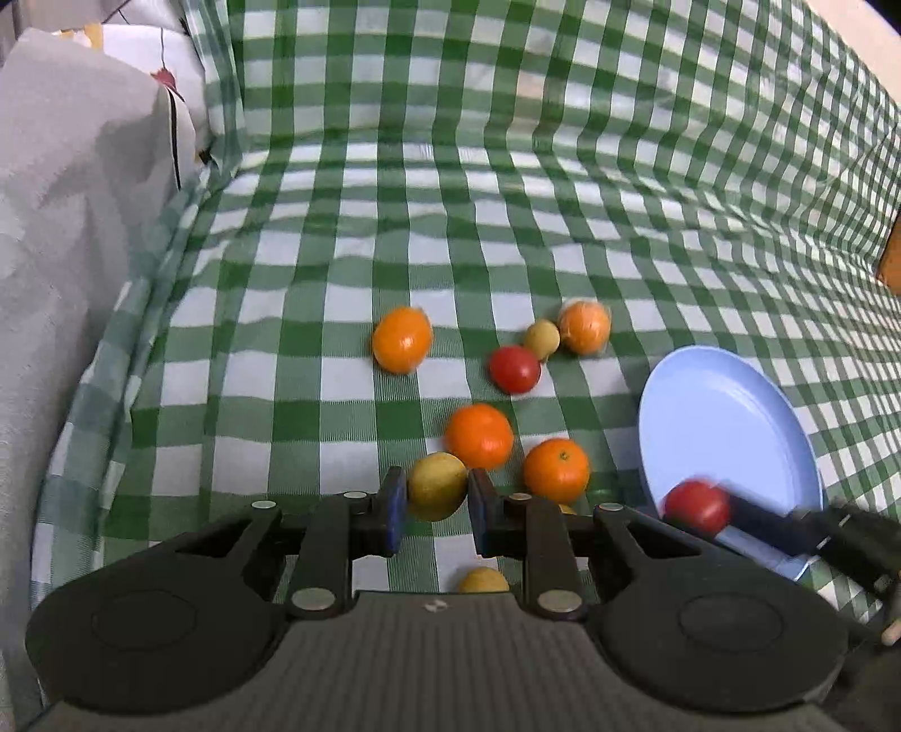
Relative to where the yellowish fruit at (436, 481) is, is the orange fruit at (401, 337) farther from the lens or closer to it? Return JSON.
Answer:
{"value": "farther"}
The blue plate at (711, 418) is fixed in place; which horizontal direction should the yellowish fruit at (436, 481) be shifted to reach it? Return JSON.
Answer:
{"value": "right"}
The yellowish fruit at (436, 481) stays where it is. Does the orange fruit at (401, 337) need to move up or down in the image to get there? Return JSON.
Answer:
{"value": "down"}
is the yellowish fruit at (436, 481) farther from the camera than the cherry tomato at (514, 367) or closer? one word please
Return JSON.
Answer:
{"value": "closer"}
